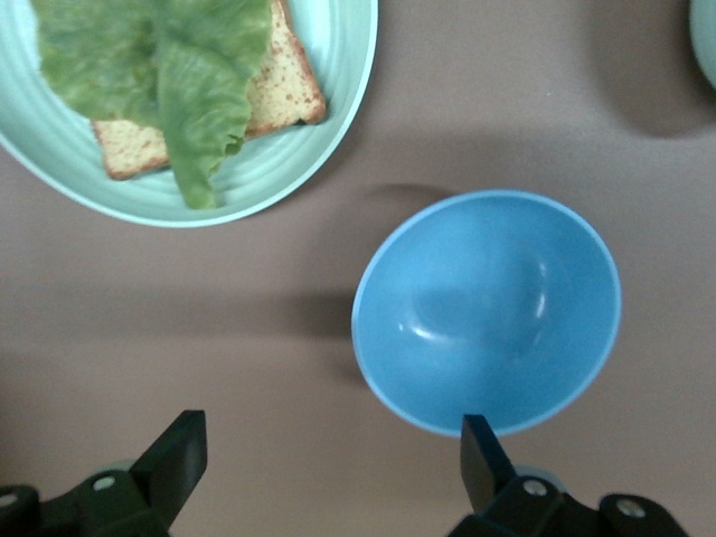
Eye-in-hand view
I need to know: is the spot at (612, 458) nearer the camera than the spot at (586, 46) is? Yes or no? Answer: no
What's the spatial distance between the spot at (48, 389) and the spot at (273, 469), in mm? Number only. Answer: 158
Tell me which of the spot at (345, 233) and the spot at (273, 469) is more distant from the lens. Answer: spot at (273, 469)
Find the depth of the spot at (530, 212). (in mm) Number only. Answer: 214
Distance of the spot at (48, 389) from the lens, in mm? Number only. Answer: 282
